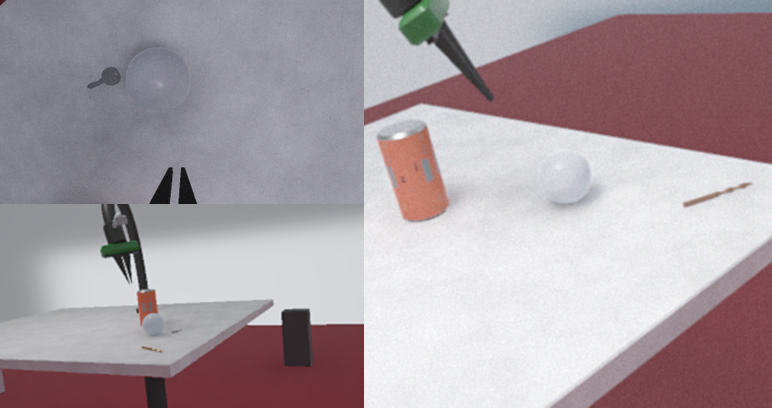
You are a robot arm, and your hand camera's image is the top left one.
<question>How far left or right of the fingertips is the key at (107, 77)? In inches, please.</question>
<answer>left: 3.6 inches</answer>
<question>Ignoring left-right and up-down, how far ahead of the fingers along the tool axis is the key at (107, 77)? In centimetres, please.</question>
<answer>around 17.3 centimetres</answer>
